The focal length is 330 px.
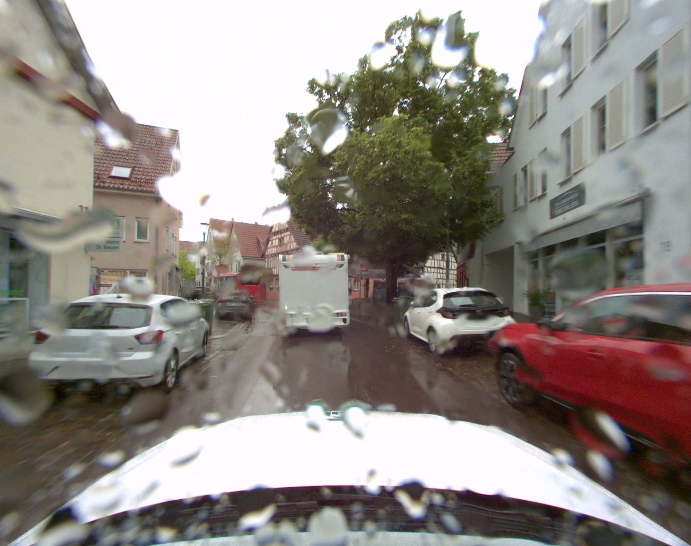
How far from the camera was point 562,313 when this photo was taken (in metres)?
3.48

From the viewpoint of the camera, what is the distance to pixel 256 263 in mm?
47677

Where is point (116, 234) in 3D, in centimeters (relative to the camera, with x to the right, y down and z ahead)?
(-575, -95, 799)

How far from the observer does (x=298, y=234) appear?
34.8 meters

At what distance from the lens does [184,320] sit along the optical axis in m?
5.68

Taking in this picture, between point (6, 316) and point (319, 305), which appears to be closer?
point (6, 316)

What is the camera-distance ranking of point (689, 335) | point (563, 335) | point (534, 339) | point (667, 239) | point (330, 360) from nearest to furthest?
point (689, 335) < point (563, 335) < point (534, 339) < point (667, 239) < point (330, 360)

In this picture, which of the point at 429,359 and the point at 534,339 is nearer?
the point at 534,339

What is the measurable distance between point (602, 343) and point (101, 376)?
554 centimetres

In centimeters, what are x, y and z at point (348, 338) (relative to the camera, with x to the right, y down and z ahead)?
(6, 201, 997)

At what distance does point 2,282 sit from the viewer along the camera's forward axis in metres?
6.51

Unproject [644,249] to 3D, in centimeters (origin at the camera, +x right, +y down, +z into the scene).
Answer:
(585, -45, 665)

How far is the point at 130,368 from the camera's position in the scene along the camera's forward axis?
4.18 meters

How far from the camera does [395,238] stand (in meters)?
15.6

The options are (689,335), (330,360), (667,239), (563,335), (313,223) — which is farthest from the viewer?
(313,223)

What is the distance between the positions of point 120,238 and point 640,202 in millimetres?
11770

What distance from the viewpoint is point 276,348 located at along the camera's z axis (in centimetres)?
821

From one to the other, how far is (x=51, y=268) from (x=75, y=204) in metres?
1.71

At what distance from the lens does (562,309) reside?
3.59 metres

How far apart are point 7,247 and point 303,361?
24.3ft

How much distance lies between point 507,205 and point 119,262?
19.1 m

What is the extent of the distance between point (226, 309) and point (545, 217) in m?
13.2
